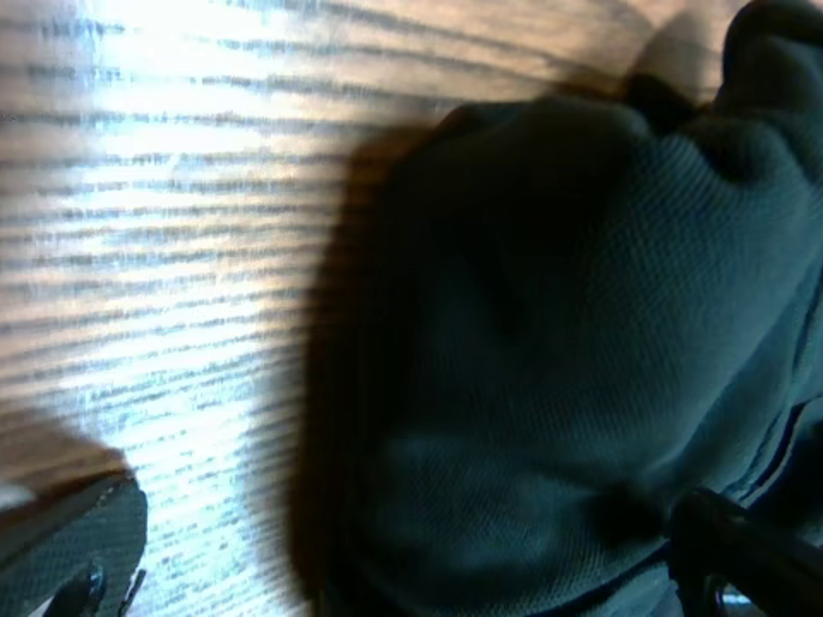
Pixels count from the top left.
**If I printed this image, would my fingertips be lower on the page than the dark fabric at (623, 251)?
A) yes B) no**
A)

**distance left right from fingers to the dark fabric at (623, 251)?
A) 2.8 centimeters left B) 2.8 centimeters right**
B)

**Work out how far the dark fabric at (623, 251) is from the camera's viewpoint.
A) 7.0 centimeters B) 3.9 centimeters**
A)

